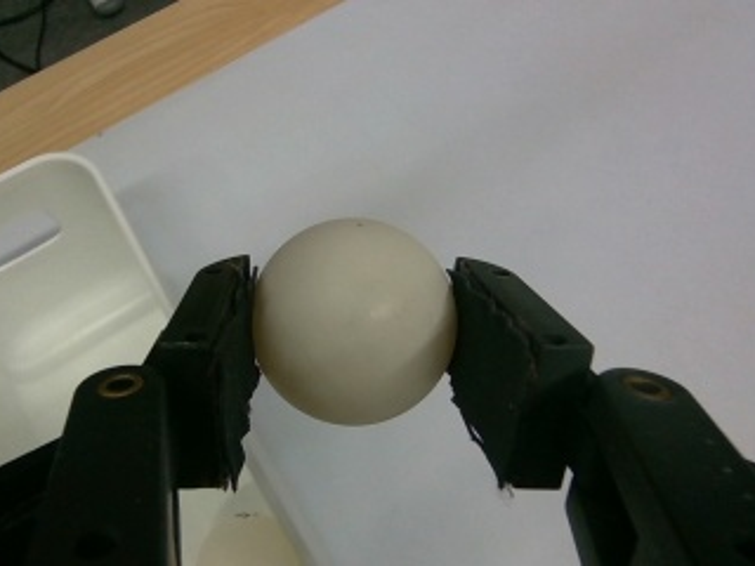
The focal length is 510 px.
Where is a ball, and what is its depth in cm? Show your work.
Position in the image: (355, 312)
Endpoints: (253, 321), (454, 321)
Size in pixels = 454 - 253 = 201 px
True size ~ 3.7 cm
Depth = focal length * true size / size in pixels = 510 * 3.7 / 201 = 9.4 cm
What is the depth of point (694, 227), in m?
0.27
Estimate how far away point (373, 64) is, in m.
0.32
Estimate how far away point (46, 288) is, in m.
0.24
